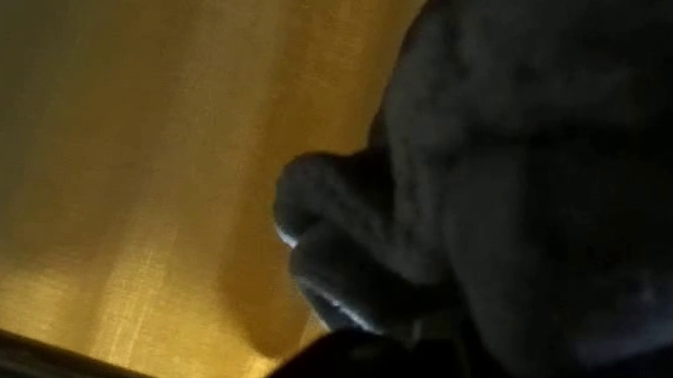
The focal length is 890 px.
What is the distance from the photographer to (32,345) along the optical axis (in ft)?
0.774

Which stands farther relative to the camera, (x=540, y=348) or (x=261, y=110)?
(x=261, y=110)

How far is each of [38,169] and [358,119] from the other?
1.224ft

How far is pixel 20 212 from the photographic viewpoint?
3.392 ft

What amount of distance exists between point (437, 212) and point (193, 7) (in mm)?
1010

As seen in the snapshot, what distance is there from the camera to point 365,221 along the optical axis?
122 mm

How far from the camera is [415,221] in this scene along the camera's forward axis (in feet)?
0.363

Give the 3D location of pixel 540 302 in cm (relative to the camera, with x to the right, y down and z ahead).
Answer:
(2.0, 1.1, 8.6)

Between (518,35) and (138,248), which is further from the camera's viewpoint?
(138,248)

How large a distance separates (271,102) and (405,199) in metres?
0.943

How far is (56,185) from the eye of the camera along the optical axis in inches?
40.82

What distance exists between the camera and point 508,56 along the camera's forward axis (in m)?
0.089

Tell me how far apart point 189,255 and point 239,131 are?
0.153 meters

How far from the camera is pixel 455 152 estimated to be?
98 millimetres

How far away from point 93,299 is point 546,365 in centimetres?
97.1

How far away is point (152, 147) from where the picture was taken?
1039 millimetres

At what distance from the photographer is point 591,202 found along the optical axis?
8.3 centimetres

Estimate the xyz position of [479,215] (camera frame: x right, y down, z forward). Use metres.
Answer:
(0.015, 0.003, 0.093)

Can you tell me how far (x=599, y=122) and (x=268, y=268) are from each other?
93.6 centimetres

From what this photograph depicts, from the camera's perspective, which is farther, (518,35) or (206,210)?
(206,210)

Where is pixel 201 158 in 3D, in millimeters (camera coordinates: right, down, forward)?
(-154, -35, 1033)
